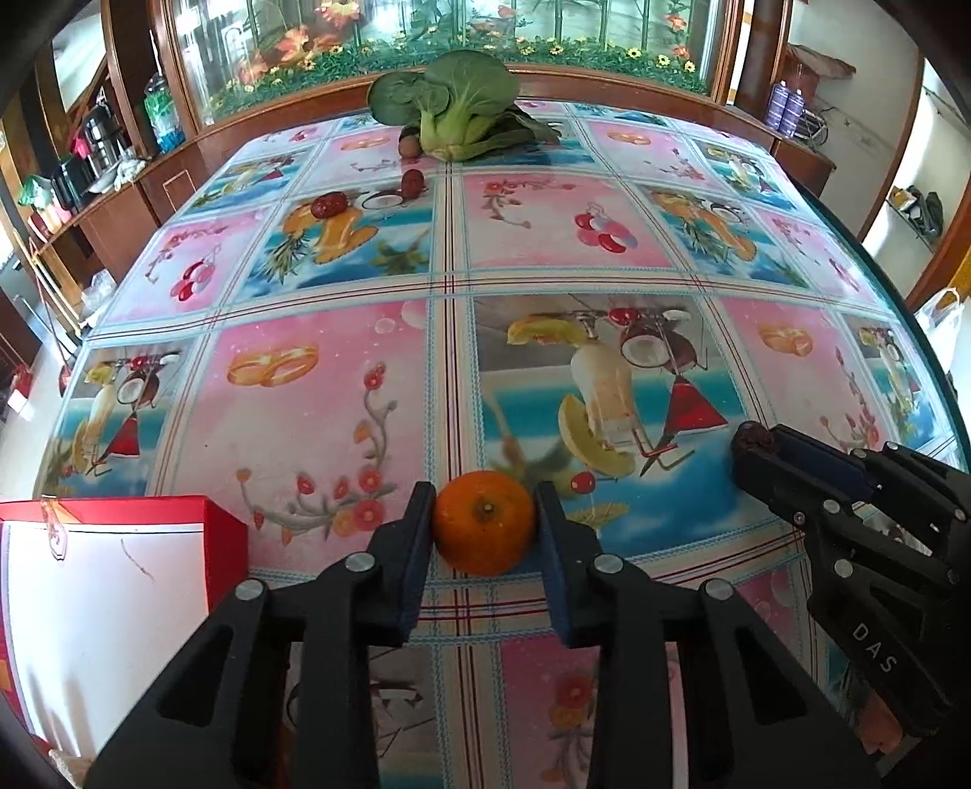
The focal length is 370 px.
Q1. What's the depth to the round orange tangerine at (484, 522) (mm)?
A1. 98 millimeters

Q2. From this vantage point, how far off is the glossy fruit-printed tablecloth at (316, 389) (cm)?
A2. 15 centimeters

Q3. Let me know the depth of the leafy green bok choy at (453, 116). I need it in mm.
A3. 232 millimeters

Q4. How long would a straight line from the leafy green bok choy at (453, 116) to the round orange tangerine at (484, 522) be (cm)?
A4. 29 centimeters

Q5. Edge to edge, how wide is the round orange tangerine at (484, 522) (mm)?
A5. 29 millimeters

